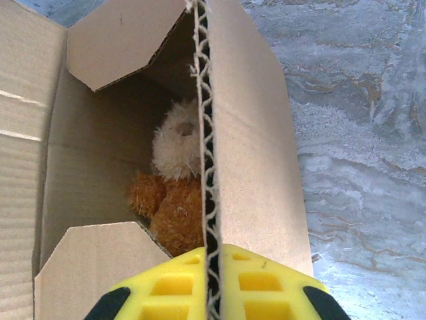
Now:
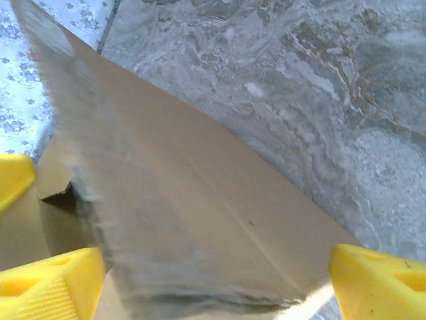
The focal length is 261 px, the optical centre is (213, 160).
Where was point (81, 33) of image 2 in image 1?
out of view
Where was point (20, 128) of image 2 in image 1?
out of view
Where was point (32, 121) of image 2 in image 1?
out of view
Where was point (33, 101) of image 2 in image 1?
out of view
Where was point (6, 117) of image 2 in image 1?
out of view
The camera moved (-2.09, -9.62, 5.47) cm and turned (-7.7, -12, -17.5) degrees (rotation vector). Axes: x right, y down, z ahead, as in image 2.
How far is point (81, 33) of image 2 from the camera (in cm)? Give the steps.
Same point in image 1: out of view, so can't triangulate
Depth by eye ≈ 61.2 cm
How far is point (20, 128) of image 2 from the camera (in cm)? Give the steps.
Same point in image 1: out of view, so can't triangulate
Depth by eye ≈ 55.9 cm
